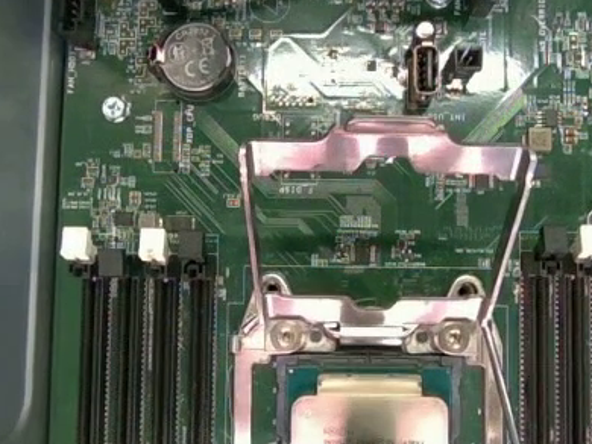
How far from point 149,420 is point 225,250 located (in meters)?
0.052

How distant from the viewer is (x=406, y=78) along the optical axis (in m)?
0.175

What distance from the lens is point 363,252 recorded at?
17.2 centimetres

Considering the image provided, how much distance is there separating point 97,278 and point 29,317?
21 millimetres

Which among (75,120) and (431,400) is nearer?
(431,400)

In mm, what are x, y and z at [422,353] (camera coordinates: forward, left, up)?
(164, -35, -36)

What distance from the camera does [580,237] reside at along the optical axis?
151mm

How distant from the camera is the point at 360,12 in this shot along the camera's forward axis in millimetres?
177

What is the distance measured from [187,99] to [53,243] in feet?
0.186

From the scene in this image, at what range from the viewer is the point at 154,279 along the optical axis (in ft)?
0.557

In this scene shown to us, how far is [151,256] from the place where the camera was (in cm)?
16.0

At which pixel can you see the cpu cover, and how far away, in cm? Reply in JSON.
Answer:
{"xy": [381, 149], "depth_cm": 11.8}

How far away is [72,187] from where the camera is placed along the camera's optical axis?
179 mm

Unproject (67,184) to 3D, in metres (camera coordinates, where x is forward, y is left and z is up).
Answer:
(0.179, 0.066, 0.011)

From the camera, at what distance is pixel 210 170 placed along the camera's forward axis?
6.95 inches

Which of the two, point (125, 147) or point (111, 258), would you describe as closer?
point (111, 258)

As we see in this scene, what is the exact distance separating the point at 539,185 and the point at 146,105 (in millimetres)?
117
